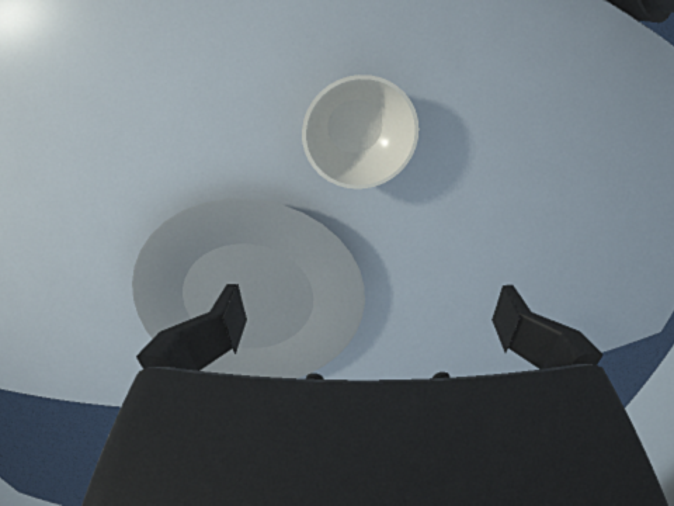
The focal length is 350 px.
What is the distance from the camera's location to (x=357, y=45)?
0.233 m

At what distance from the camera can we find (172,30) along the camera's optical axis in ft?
0.677

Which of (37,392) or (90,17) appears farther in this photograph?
(37,392)

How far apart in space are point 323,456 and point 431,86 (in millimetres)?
272

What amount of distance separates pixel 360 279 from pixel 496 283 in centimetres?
17.3

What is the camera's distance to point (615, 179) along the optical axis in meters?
0.325

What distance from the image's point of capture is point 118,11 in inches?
7.42

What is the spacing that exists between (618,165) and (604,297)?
0.765 ft

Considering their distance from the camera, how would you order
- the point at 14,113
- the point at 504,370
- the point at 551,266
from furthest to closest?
the point at 504,370
the point at 551,266
the point at 14,113

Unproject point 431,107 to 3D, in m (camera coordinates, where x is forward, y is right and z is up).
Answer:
(0.266, 0.077, 0.120)

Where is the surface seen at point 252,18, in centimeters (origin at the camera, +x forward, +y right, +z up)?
(21.3, -6.5, 16.9)

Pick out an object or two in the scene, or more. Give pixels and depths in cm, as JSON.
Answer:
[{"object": "bowl", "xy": [360, 131], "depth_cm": 26.6}, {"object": "plate", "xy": [273, 276], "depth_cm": 32.7}]

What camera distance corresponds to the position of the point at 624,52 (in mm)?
241

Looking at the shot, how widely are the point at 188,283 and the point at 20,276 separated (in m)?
0.222

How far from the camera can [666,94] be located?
268mm

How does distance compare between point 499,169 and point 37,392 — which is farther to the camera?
point 37,392

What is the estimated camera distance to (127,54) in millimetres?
208

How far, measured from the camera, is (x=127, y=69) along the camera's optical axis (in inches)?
8.45
